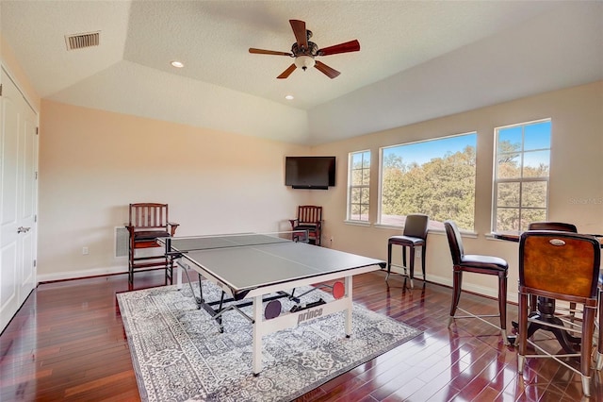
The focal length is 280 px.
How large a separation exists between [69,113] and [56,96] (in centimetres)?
26

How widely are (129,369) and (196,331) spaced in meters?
0.60

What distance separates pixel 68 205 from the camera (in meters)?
3.98

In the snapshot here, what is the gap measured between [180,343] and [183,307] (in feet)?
2.64

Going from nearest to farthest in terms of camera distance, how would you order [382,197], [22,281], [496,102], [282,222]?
[22,281] < [496,102] < [382,197] < [282,222]

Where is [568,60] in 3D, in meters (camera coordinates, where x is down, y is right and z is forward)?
(-1.39, 2.65, 2.76)

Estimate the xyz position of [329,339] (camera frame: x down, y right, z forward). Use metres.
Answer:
(1.21, 0.24, 2.43)

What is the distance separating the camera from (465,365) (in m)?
2.10

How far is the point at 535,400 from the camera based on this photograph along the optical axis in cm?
173

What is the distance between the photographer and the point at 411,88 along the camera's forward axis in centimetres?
377

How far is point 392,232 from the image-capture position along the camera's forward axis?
4836 millimetres

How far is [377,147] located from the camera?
5.11m

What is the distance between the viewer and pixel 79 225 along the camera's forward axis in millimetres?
4066

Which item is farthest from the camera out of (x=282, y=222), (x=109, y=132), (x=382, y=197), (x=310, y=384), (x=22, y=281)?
(x=282, y=222)

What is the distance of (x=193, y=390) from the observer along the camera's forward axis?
1.75 meters

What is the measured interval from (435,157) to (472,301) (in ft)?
7.04

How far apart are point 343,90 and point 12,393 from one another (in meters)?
4.49

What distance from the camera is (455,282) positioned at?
2.73m

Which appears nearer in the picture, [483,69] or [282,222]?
[483,69]

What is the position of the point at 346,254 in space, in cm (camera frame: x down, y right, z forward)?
(51, 43, 268)

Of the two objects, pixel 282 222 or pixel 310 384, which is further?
pixel 282 222

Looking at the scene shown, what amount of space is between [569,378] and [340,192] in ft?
14.0
